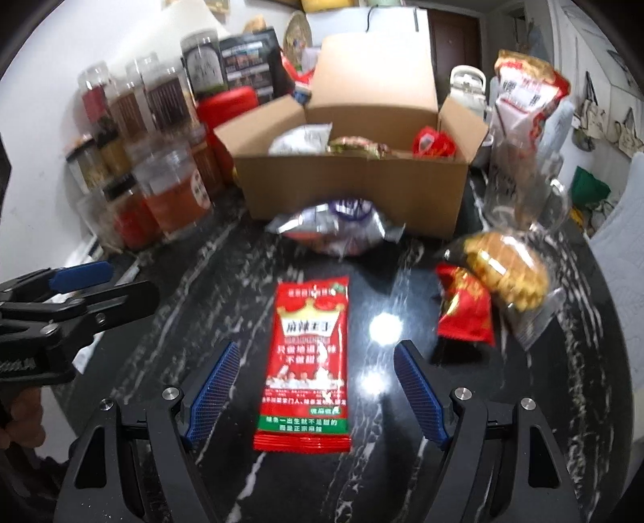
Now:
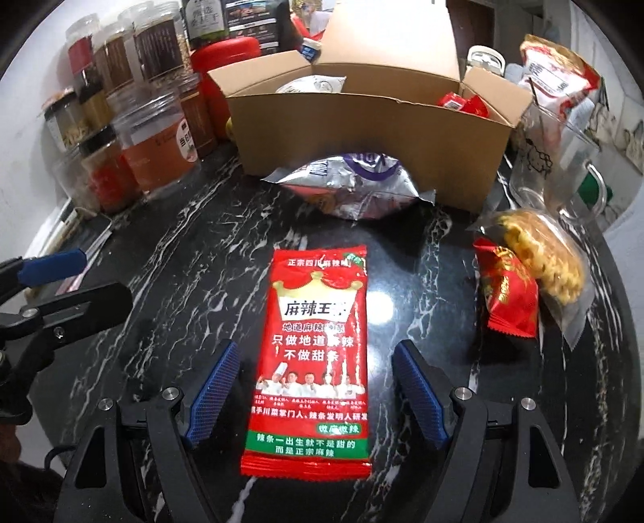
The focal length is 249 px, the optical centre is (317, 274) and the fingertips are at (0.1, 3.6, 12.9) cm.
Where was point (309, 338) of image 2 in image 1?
[303, 347]
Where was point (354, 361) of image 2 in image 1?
[337, 362]
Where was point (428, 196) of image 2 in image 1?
[396, 235]
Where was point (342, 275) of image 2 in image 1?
[329, 300]
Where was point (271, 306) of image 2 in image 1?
[276, 326]
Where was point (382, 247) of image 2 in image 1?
[363, 276]
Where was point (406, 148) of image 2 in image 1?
[381, 190]
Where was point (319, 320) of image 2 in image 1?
[311, 334]
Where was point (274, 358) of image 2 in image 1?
[279, 362]
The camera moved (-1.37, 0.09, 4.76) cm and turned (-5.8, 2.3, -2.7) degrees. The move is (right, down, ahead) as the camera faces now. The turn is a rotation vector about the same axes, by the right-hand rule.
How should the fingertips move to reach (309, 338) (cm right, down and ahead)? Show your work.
Same point in image 1: (303, 347)
Lens distortion: small
Without the rotation = (303, 347) rotated by (5.8, -2.3, 2.7) degrees = (291, 320)
Parallax in x = 291 - 309 = -18 px
Pixels from centre = 291 - 317 = -26 px
Depth = (focal length * move right - pixels from centre * move ahead) / parallax = (249 * (-1.37) - (-26) * 4.76) / (-18) = (-341.13 - (-123.76)) / (-18) = -217.37 / (-18) = 12.1 cm
Right of the camera = (x - centre x) * depth / focal length = (309 - 317) * 12.1 / 249 = -0.4 cm
Down from the camera = (y - centre y) * depth / focal length = (338 - 274) * 12.1 / 249 = 3.1 cm
Offset = (right, down, depth) - fingertips = (-0.4, 3.1, 12.1) - (0.1, 3.6, 12.9) = (-0.5, -0.5, -0.8) cm
If I closed now, would that point be between the fingertips? yes
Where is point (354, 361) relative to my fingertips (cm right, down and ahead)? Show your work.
Same point in image 1: (337, 362)
Lens distortion: small
Without the rotation = (337, 362) rotated by (5.8, -2.3, 2.7) degrees = (323, 335)
Parallax in x = 323 - 354 = -31 px
Pixels from centre = 323 - 317 = 6 px
Depth = (focal length * move right - pixels from centre * move ahead) / parallax = (249 * (-1.37) - 6 * 4.76) / (-31) = (-341.13 - 28.56) / (-31) = -369.69 / (-31) = 11.9 cm
Right of the camera ~ 1.9 cm
Down from the camera ~ 4.4 cm
Offset = (right, down, depth) - fingertips = (1.9, 4.4, 11.9) - (0.1, 3.6, 12.9) = (1.8, 0.8, -1.0) cm
If I closed now, would that point be between the fingertips? yes
